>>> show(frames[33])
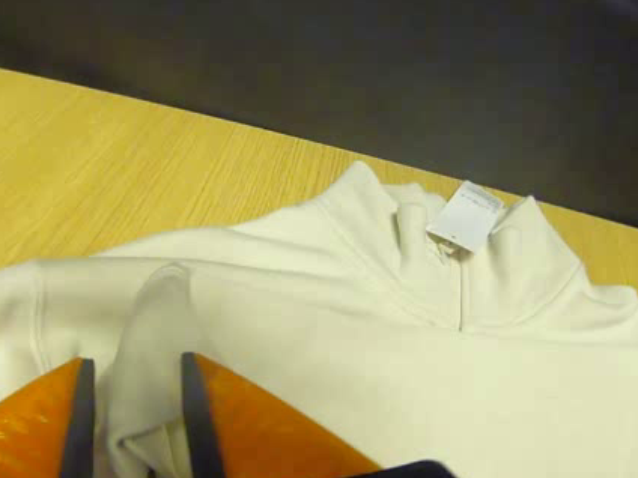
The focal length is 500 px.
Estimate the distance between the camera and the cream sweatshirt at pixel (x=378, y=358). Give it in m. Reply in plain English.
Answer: Roughly 0.228m from the viewpoint.
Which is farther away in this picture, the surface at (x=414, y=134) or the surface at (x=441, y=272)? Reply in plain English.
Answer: The surface at (x=414, y=134), I'd say.
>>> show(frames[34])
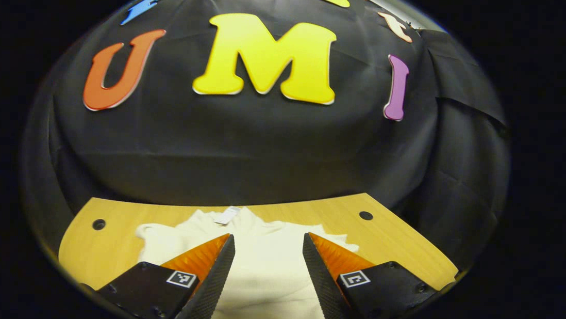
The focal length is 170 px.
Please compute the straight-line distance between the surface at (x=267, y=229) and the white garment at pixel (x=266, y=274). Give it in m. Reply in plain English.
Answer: Just about 0.138m.
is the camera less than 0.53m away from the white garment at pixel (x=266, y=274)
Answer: yes
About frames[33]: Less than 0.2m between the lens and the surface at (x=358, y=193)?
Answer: no
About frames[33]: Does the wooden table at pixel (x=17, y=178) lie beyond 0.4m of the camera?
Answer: no
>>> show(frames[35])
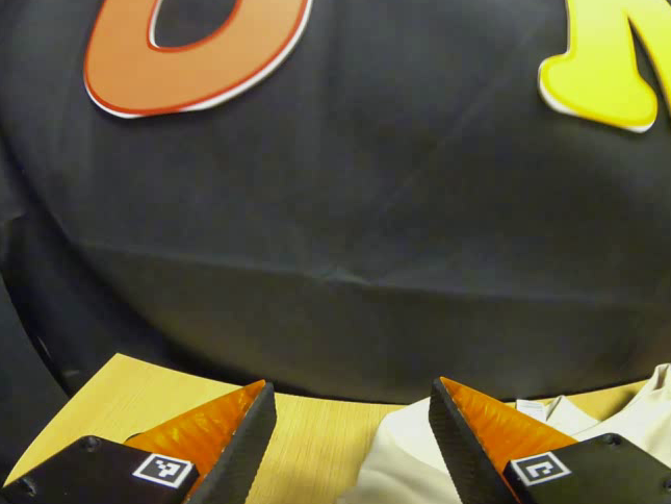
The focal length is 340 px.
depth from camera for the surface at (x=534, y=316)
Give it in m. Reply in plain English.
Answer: The camera is 0.249m from the surface at (x=534, y=316).
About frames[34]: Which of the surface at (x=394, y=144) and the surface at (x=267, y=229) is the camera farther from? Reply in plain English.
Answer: The surface at (x=394, y=144) sits farther back.
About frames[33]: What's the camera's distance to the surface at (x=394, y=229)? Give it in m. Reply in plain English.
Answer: About 0.313m.
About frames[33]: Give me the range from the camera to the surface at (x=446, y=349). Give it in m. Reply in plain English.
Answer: Somewhere near 0.250m.
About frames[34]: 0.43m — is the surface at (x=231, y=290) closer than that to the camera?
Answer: yes
